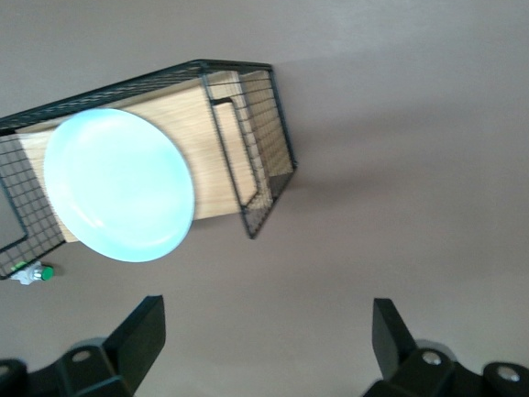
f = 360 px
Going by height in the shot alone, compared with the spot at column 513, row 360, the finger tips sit higher.
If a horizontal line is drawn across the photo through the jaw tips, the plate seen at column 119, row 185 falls above it.
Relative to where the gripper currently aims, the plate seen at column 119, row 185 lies 195 mm left and 21 mm up.
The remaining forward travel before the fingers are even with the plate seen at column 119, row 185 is 261 mm.
